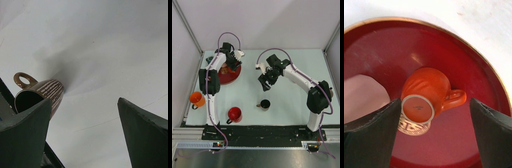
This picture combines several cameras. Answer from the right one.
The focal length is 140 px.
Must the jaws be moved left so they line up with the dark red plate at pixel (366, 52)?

Yes.

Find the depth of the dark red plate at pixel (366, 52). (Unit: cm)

Depth: 19.2 cm.

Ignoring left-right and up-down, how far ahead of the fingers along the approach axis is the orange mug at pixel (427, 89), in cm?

The orange mug at pixel (427, 89) is 0.9 cm ahead.

